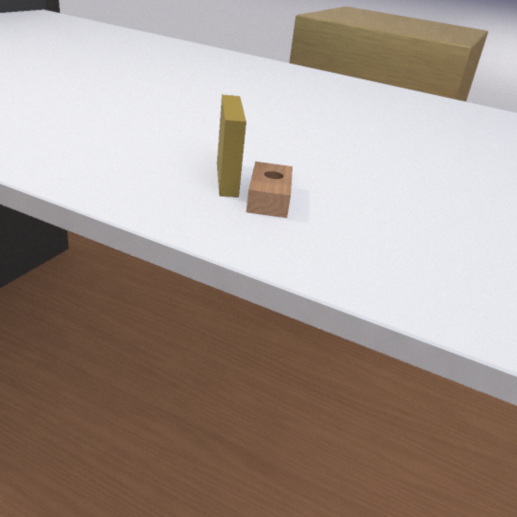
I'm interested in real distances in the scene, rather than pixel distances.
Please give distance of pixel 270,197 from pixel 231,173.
5.9 cm
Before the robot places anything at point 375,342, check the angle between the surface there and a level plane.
90°
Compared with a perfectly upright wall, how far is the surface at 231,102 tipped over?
90°
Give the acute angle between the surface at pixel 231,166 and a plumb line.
0°
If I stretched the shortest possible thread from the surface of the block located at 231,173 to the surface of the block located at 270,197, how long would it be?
1.2 cm
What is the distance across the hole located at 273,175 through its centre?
2.3 cm
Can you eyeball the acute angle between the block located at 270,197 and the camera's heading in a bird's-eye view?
1°
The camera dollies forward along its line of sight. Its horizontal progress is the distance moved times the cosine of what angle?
32°
